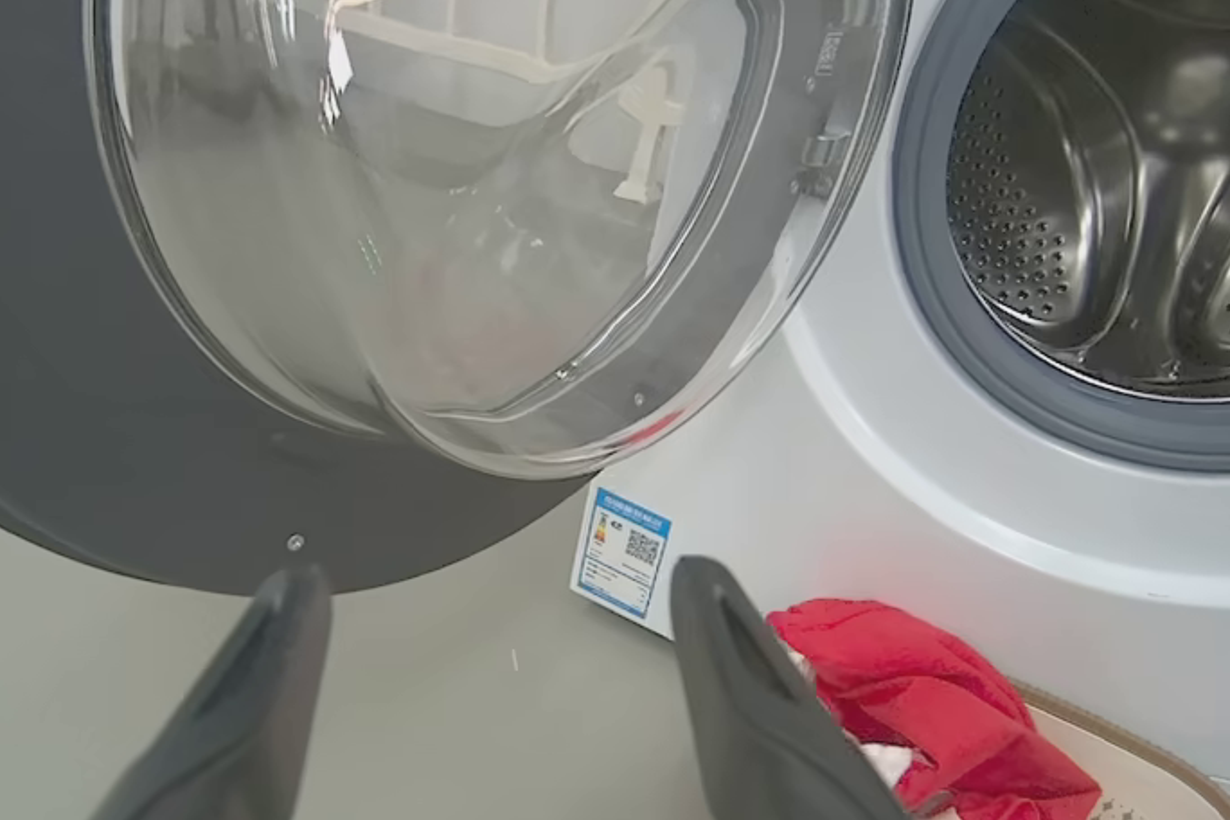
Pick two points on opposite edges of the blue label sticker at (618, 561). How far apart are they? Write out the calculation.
True size ≈ 9.2 cm
Edge pixels: (607, 604), (635, 503)
Apparent size = √((635 − 607)² + (604 − 503)²) = 105 px
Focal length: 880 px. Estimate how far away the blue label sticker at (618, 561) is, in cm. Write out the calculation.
Distance = focal length × true size / apparent size = 880 × 9.2 / 105 = 77.1 cm
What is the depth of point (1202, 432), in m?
0.509
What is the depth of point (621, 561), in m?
0.731
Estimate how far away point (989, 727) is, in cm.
52.4
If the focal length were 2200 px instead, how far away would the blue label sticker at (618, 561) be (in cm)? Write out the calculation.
Distance = focal length × true size / apparent size = 2200 × 9.2 / 105 = 192.8 cm
